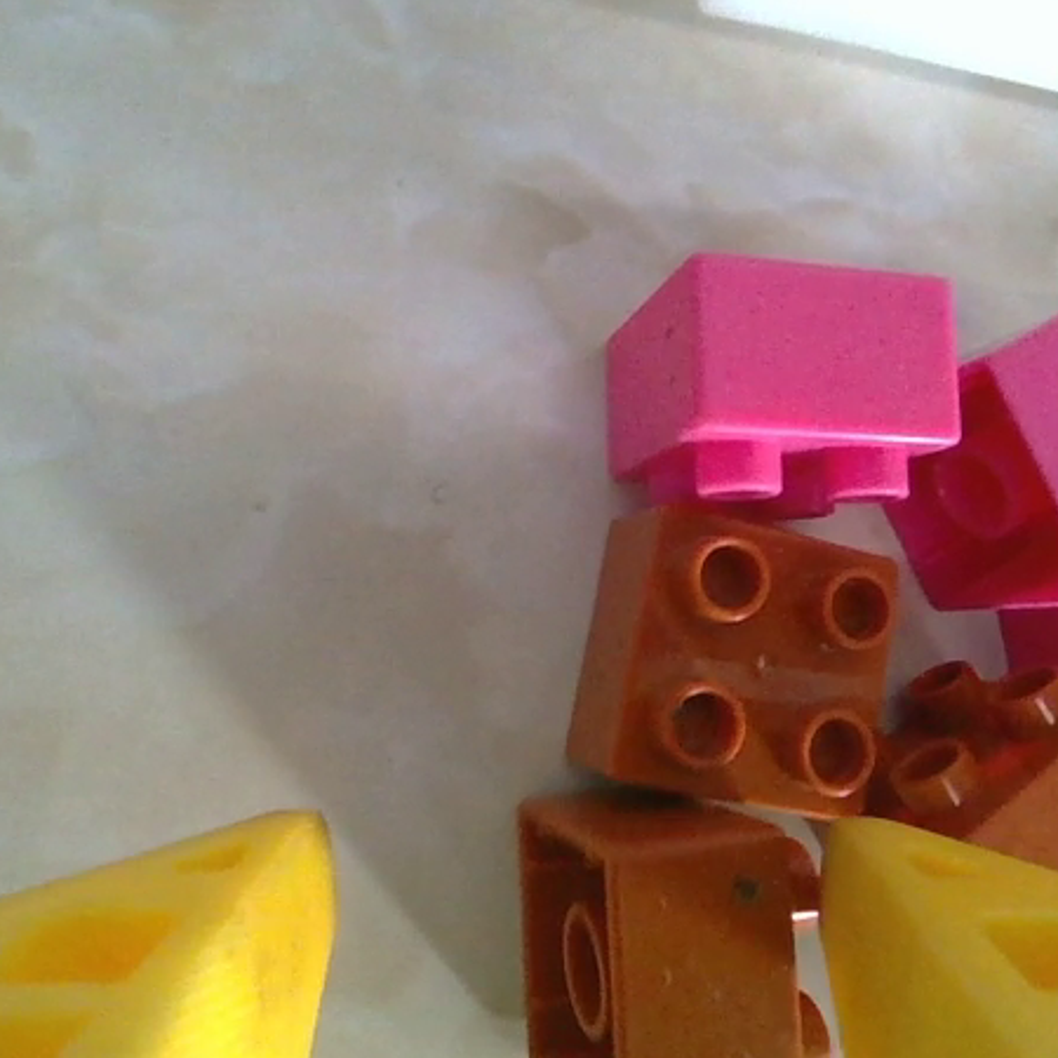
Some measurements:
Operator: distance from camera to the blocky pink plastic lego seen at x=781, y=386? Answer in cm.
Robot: 9.6 cm
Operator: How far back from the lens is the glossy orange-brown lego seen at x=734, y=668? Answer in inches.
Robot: 4.0 in
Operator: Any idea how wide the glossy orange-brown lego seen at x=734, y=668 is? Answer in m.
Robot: 0.034 m
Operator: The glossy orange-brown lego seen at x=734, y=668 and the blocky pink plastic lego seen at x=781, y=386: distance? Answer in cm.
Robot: 3.1 cm
